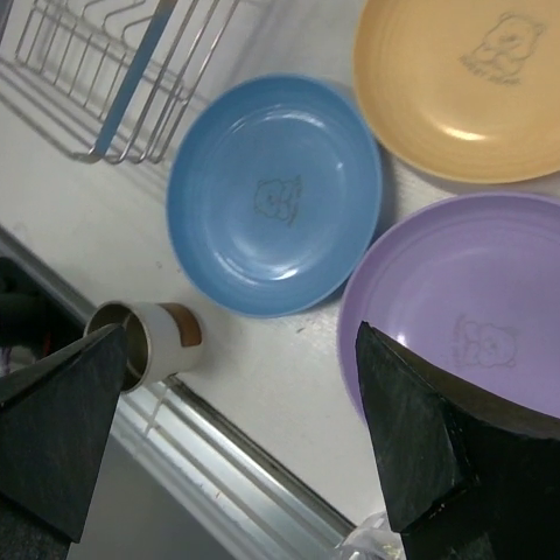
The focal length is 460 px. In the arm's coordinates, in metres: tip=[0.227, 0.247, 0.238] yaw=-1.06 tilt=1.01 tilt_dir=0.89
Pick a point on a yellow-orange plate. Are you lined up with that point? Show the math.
Yellow-orange plate: at (481, 90)
Going straight down, the gripper lands at: (404, 311)
Offset right in the image ≈ 0.054 m
Offset up in the image ≈ 0.155 m
Image right, in the arm's axes = (cos(yaw), sin(yaw)) = (cos(-1.06), sin(-1.06)) = (0.489, -0.872)
Image up, in the arm's axes = (-sin(yaw), cos(yaw)) = (0.872, 0.489)
Move = offset right × image right + offset up × image up = 0.054 × (0.489, -0.872) + 0.155 × (0.872, 0.489) = (0.162, 0.029) m
New position = tip + move = (0.227, 0.247) + (0.162, 0.029) = (0.389, 0.276) m
Length of the move = √(0.162² + 0.029²) = 0.165 m
Lined up (within 0.02 m)? 0.165 ≥ 0.02, so no
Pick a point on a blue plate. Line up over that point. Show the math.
Blue plate: at (273, 204)
Going straight down, the gripper lands at: (404, 311)
Offset right in the image ≈ -0.110 m
Offset up in the image ≈ 0.090 m
Image right, in the arm's axes = (cos(yaw), sin(yaw)) = (cos(-1.06), sin(-1.06)) = (0.489, -0.872)
Image up, in the arm's axes = (-sin(yaw), cos(yaw)) = (0.872, 0.489)
Move = offset right × image right + offset up × image up = -0.110 × (0.489, -0.872) + 0.090 × (0.872, 0.489) = (0.025, 0.140) m
New position = tip + move = (0.227, 0.247) + (0.025, 0.140) = (0.252, 0.387) m
Length of the move = √(0.025² + 0.140²) = 0.142 m
Lined up to begin with (within 0.02 m)? 0.142 ≥ 0.02, so no
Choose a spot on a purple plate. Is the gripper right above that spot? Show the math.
Purple plate: at (496, 285)
Going straight down, the gripper lands at: (404, 311)
Offset right in the image ≈ 0.061 m
Offset up in the image ≈ 0.019 m
Image right, in the arm's axes = (cos(yaw), sin(yaw)) = (cos(-1.06), sin(-1.06)) = (0.489, -0.872)
Image up, in the arm's axes = (-sin(yaw), cos(yaw)) = (0.872, 0.489)
Move = offset right × image right + offset up × image up = 0.061 × (0.489, -0.872) + 0.019 × (0.872, 0.489) = (0.046, -0.044) m
New position = tip + move = (0.227, 0.247) + (0.046, -0.044) = (0.273, 0.203) m
Length of the move = √(0.046² + (-0.044)²) = 0.064 m
Lined up (within 0.02 m)? 0.064 ≥ 0.02, so no
